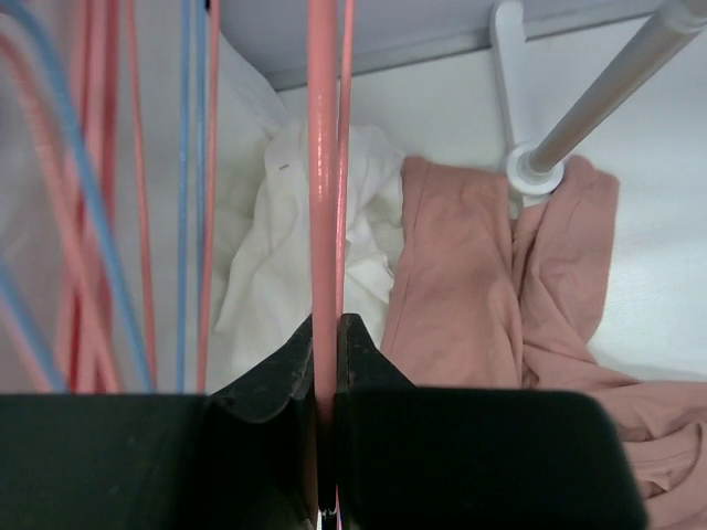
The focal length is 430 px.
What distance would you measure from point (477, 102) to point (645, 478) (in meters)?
0.492

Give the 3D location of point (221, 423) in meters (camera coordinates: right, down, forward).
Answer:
(-0.012, 0.015, 0.042)

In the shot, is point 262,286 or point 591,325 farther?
point 591,325

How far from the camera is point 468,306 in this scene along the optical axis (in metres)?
0.425

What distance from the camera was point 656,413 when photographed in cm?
40.3

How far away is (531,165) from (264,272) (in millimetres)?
268

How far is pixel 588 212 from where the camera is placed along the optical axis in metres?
0.427

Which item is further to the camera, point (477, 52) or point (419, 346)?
point (477, 52)

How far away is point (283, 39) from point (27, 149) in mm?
322

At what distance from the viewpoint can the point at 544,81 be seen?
0.462 m

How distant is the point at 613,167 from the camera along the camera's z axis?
44.7 centimetres

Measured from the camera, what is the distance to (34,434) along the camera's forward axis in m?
0.032

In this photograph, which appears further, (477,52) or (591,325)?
(477,52)

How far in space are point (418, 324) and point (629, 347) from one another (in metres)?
0.212

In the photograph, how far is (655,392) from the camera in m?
0.402

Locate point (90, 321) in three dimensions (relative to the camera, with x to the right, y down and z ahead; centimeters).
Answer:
(-11.2, 2.2, 18.5)

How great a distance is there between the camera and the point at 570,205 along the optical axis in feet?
1.395

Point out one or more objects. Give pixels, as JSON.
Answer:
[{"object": "hanger", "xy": [322, 166]}]
